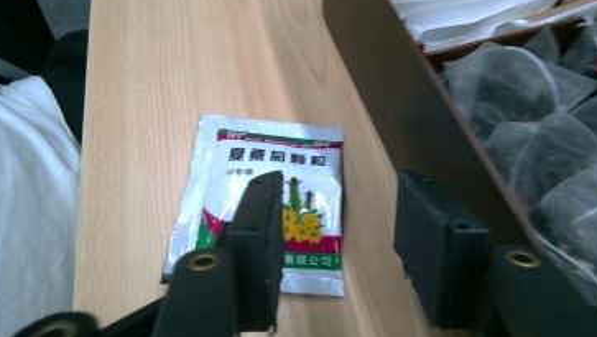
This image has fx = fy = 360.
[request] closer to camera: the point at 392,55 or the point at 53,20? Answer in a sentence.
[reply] Between the point at 392,55 and the point at 53,20, the one more in the foreground is the point at 392,55.
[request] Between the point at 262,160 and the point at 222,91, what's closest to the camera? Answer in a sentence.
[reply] Comparing the point at 262,160 and the point at 222,91, the smaller distance from the camera belongs to the point at 262,160.
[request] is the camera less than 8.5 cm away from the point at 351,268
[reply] nope
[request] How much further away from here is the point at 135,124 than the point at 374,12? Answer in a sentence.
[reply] The depth gap between the point at 374,12 and the farther point at 135,124 is 4.3 cm.
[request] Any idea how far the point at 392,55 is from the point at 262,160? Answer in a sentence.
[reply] A string stretched from the point at 392,55 to the point at 262,160 would measure 7.2 cm.
